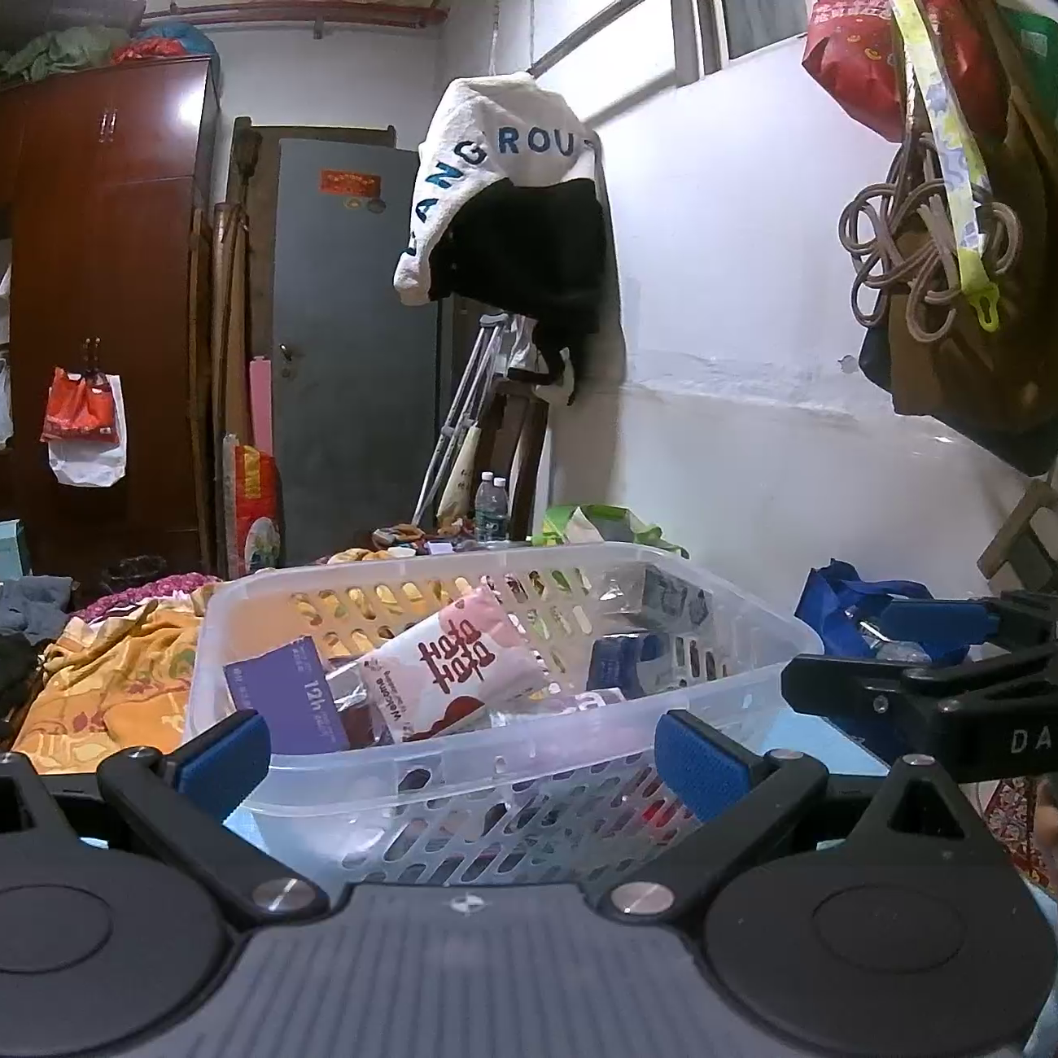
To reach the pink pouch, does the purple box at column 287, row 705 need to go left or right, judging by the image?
right
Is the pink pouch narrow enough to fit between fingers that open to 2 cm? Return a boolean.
False
